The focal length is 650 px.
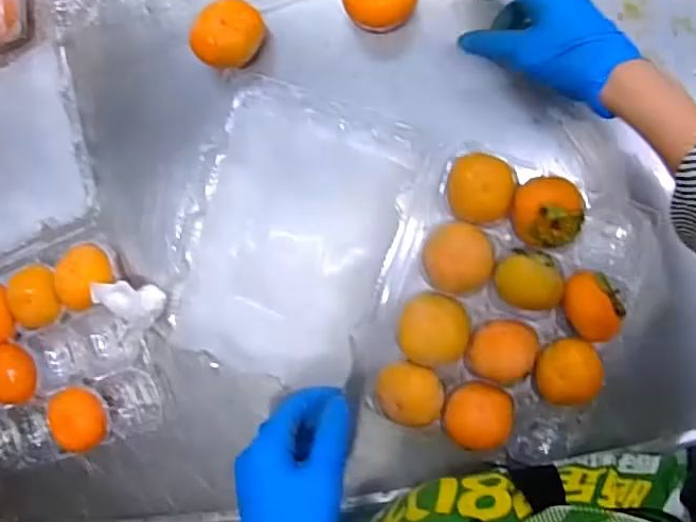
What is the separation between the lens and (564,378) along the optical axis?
17.92 inches

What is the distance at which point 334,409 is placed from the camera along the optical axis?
397mm

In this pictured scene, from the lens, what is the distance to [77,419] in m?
0.499

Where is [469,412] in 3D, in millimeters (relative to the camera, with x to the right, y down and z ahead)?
(88, 111, 460)

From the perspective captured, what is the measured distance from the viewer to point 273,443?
0.391 m

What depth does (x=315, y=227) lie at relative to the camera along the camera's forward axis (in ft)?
1.627

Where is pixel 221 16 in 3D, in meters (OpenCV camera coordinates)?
(-0.098, -0.183, 0.458)

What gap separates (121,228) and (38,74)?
15.9 cm

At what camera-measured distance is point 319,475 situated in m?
0.372

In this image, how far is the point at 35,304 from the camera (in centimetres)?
49.5

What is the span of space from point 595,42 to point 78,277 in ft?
1.348

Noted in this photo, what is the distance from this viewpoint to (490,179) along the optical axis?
44.8 cm

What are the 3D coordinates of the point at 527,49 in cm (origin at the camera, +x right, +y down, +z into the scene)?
(11.0, -13.3, 38.0)

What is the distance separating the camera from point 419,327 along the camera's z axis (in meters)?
0.457
